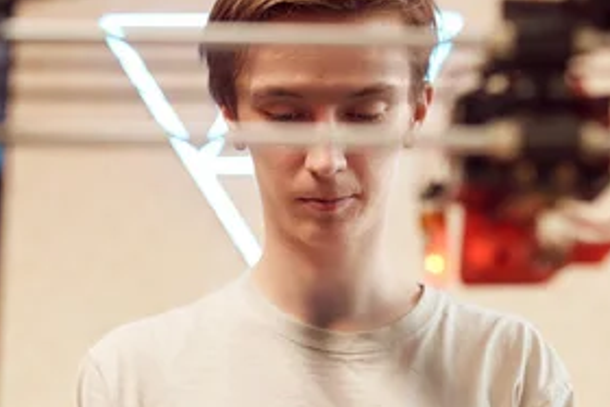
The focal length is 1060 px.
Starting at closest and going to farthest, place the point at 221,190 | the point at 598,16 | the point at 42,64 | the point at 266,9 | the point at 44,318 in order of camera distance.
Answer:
the point at 598,16 → the point at 42,64 → the point at 266,9 → the point at 221,190 → the point at 44,318

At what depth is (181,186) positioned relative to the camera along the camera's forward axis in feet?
7.32

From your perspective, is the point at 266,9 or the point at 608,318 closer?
the point at 266,9

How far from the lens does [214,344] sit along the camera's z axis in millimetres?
1157

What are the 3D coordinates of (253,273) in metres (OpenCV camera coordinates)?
(-0.06, 0.08, 1.23)

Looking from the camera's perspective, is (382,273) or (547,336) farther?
(547,336)

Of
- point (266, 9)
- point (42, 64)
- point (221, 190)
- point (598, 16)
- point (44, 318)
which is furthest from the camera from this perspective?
point (44, 318)

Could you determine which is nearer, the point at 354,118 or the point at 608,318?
the point at 354,118

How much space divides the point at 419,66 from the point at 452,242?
0.65 feet

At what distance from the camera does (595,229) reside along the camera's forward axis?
2.55 feet

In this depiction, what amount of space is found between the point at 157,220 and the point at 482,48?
5.19ft

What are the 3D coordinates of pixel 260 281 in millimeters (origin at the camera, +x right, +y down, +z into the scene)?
(-51, 90, 1207)

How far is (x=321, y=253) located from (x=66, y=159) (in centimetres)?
123

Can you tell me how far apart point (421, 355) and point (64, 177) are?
1.37 m

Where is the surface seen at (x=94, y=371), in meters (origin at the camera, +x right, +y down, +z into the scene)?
(-0.23, 0.19, 1.17)

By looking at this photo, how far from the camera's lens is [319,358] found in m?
1.08

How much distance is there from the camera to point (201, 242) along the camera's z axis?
2.23 metres

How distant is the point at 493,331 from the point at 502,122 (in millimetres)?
529

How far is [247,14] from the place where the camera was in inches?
43.4

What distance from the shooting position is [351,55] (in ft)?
3.41

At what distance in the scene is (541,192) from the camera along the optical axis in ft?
2.25

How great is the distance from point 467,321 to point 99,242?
1.22 m

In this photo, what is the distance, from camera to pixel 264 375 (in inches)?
43.0
